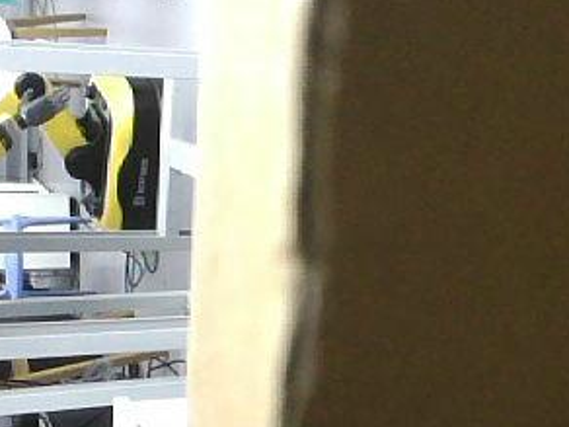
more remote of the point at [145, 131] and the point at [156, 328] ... The point at [145, 131].
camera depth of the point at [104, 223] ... 11.4 feet.
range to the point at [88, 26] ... 15.1 feet.
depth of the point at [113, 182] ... 11.3 feet.
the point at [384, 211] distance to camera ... 0.3 feet.
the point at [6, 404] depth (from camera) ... 6.4 feet.
